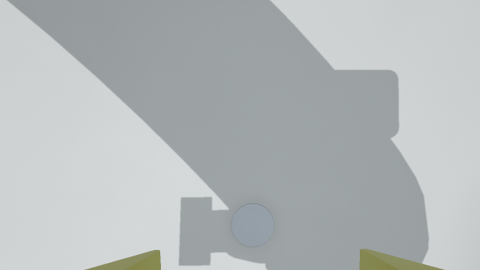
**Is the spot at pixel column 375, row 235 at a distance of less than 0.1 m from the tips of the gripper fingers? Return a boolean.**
true

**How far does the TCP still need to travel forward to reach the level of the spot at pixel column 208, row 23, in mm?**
That'd be 66 mm.

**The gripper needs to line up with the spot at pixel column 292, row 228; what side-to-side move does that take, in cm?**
1.8 cm to the right to line up with the spot at pixel column 292, row 228.

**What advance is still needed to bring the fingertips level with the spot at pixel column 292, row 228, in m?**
Close to 0.046 m.

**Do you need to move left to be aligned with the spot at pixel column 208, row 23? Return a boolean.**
true

